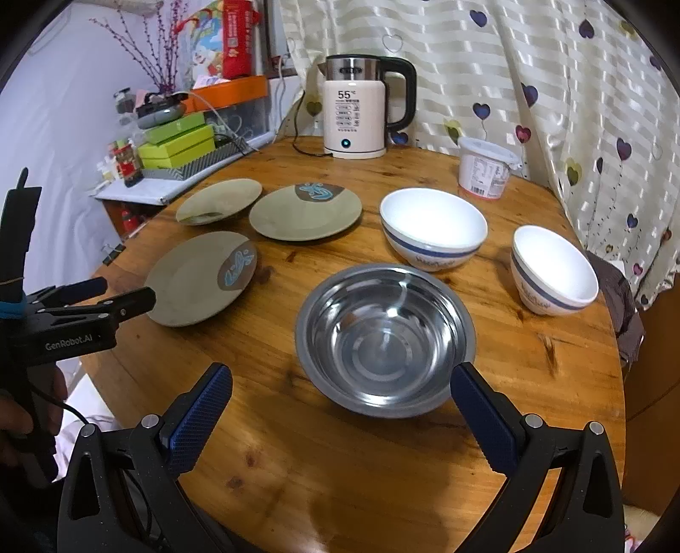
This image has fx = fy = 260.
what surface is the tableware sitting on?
It's sitting on a wooden table with a visible grain and knots.
Can you tell how far the spot at x=264, y=384 is from the camera?
19.2 centimetres
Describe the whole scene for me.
A wooden table holds three greenish-beige plates, two white bowls, a shiny metal bowl, a kettle and a lidded tub. Black gripper jaws with dark blue pads reach in from the bottom, and another black device marked GenRobot.AI is at the left. Behind the table are a heart-patterned curtain and a cluttered side shelf with green boxes and an orange container.
Please identify which of the white lidded plastic tub @ x=485, y=168 and the shiny stainless-steel bowl @ x=384, y=335 is nearest the camera.
The shiny stainless-steel bowl
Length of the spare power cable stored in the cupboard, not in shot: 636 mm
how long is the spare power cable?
The spare power cable is 636 mm long.
Tell me the distance from the camera to the spot at x=180, y=302.
24.7 centimetres
Distance between the shiny stainless-steel bowl @ x=384, y=335 and the white lidded plastic tub @ x=485, y=168 please
34.4 centimetres
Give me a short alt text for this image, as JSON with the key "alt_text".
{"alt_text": "Wrist-camera view of a wooden table with plates, bowls and an electric kettle, with black gripper jaws in the foreground"}
